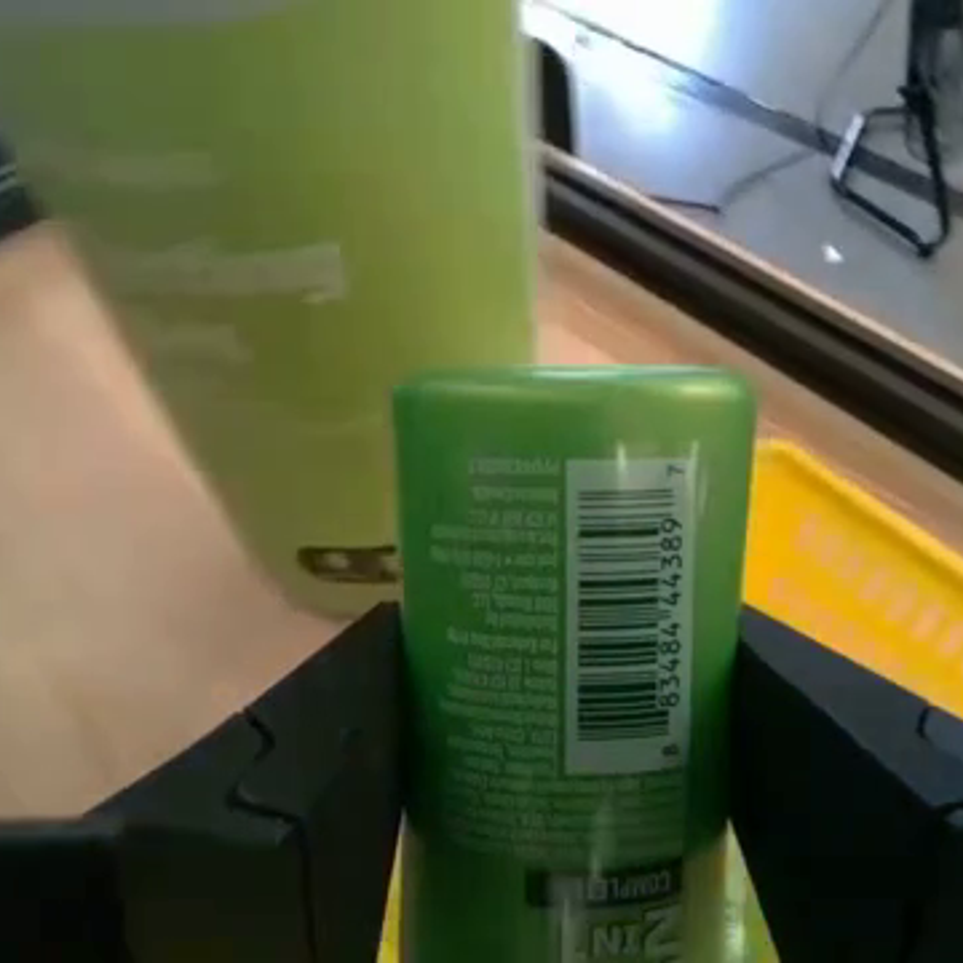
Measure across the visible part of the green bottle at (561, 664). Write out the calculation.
Physical size: about 3.2 cm
Edges: (407, 664), (731, 664)
Size in the image = 731 - 407 = 324 px
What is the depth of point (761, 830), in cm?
8.6
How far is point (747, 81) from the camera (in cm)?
199.8
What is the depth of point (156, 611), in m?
0.276
